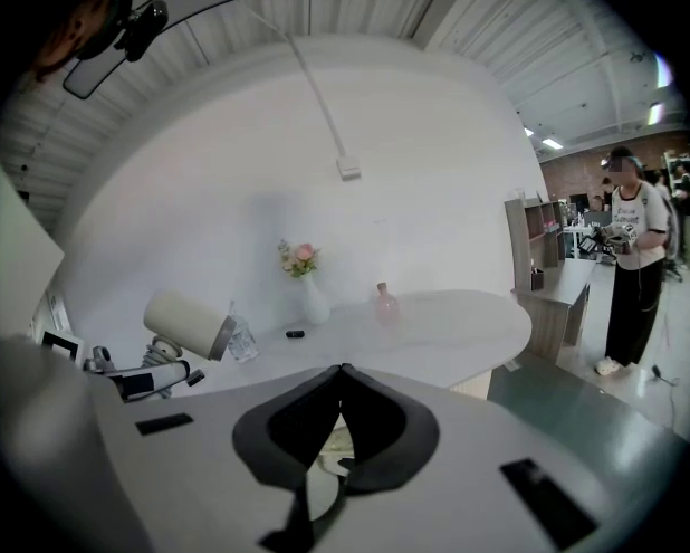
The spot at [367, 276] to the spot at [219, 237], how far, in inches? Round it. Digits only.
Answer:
27
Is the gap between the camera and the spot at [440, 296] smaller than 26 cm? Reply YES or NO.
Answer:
NO.
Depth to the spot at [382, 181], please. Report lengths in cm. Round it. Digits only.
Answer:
70
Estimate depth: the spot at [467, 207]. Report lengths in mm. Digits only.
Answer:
768
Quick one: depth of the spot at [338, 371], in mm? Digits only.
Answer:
100
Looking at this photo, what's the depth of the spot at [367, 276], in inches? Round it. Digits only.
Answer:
29
